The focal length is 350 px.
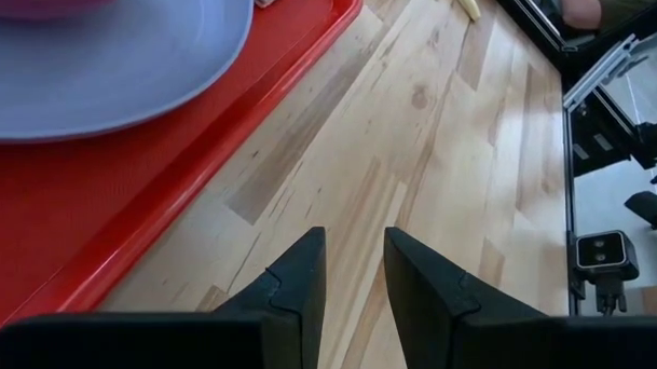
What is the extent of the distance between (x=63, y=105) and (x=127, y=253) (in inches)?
3.28

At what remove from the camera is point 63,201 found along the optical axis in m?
0.158

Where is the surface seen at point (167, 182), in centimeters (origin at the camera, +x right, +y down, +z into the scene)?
(-8.2, -0.1, 17.7)

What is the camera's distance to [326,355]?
0.199 m

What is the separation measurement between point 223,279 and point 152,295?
35 millimetres

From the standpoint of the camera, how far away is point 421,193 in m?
0.300

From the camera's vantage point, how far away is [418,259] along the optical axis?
8.1cm

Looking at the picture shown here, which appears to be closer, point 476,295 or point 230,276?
point 476,295

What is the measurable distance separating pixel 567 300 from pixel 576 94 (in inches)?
16.19

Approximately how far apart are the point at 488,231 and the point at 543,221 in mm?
116

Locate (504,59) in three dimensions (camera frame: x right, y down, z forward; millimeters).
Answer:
(267, -189, 528)

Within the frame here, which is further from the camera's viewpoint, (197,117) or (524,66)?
(524,66)

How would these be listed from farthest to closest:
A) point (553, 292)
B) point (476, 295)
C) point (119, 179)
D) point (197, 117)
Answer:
point (553, 292)
point (197, 117)
point (119, 179)
point (476, 295)

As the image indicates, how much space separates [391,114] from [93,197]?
240 mm

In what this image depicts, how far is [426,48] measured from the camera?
406mm

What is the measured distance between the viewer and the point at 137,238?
0.496 ft

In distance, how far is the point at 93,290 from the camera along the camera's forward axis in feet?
0.446

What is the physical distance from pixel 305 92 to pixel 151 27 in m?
0.111

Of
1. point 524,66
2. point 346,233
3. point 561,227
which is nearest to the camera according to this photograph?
point 346,233

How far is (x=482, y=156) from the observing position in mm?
381

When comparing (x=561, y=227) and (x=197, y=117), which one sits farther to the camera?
(x=561, y=227)

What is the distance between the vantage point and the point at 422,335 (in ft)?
0.243

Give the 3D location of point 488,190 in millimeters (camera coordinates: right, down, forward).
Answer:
(165, 6, 360)
